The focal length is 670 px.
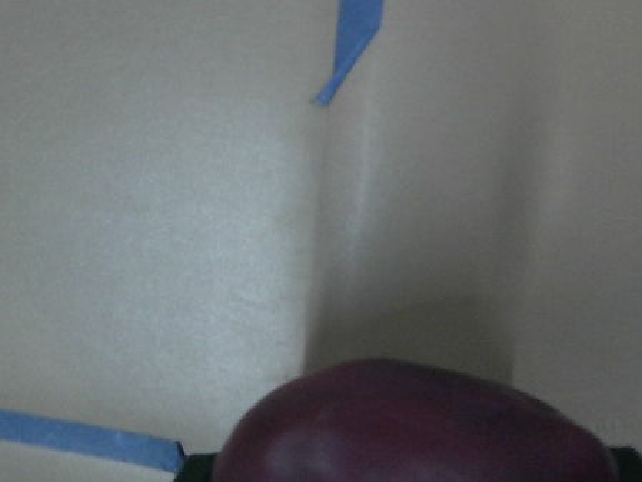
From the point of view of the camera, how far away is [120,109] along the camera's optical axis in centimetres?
16.7

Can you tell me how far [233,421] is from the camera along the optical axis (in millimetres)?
182

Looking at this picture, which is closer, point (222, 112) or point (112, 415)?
point (222, 112)

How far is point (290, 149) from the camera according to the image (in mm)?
160

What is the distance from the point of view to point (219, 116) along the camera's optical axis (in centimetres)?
16.2

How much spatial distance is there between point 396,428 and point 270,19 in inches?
3.73

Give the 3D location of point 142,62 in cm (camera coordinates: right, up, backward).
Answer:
(-4.3, 4.3, -16.3)

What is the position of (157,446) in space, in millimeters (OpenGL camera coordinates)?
(-45, -57, -189)

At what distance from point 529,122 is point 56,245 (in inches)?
4.89

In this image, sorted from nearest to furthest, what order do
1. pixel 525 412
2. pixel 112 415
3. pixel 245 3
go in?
pixel 525 412 → pixel 245 3 → pixel 112 415

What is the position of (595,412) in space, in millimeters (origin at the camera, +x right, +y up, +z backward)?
(67, -42, -160)

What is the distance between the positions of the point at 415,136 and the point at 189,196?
58 mm

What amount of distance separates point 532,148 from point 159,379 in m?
0.114

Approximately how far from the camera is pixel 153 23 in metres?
0.160

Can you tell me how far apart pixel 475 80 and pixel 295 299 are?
6.9cm

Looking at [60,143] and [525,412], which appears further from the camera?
[60,143]

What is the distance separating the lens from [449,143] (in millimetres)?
152

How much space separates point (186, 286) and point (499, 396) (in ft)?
0.276

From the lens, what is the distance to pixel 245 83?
15.9 cm

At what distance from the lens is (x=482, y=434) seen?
0.125m

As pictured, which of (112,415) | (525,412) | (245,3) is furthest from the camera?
(112,415)

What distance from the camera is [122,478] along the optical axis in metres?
0.194

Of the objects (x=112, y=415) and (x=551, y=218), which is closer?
(x=551, y=218)
